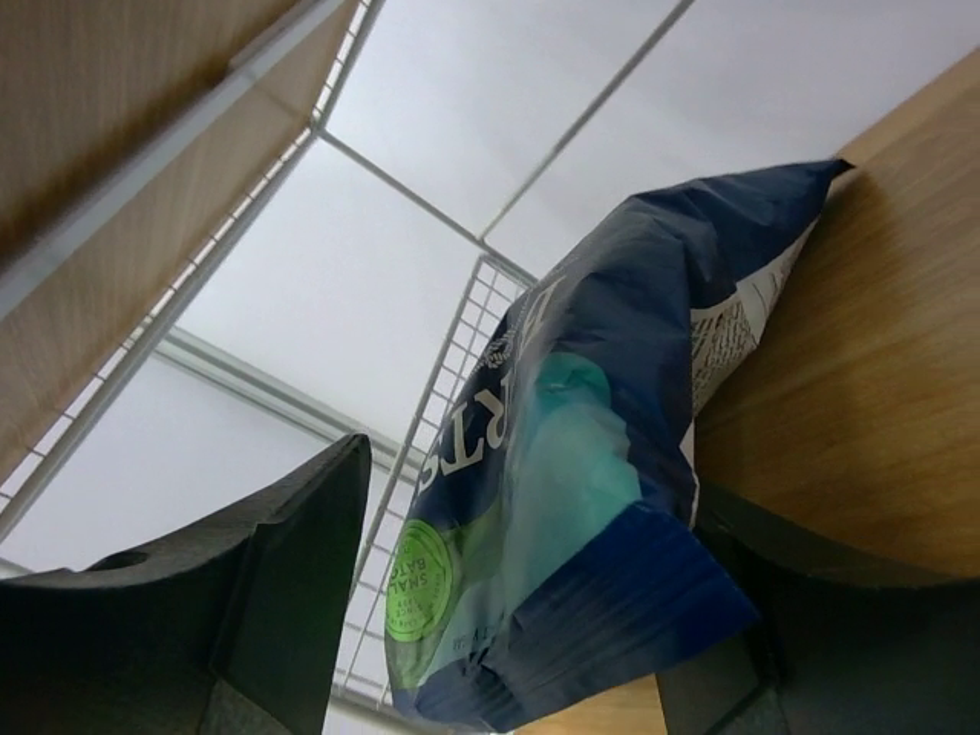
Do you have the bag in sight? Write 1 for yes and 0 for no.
1

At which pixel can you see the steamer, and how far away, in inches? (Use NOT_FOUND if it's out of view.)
NOT_FOUND

